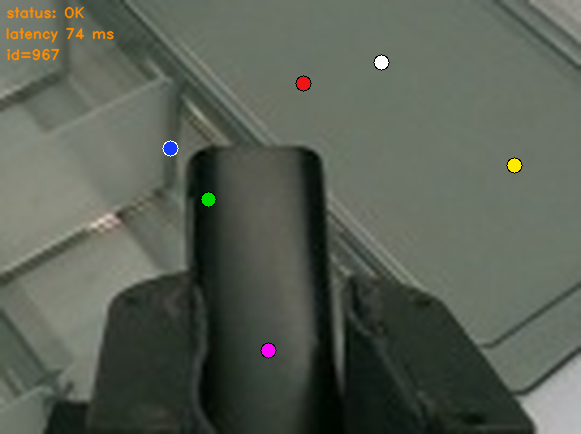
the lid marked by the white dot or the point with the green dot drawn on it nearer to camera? The point with the green dot drawn on it
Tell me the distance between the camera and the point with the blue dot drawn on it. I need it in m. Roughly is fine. 0.23m
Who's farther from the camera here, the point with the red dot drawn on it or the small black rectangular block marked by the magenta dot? The point with the red dot drawn on it
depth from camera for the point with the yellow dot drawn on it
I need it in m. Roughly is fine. 0.26m
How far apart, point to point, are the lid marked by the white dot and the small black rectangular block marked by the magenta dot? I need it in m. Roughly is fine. 0.20m
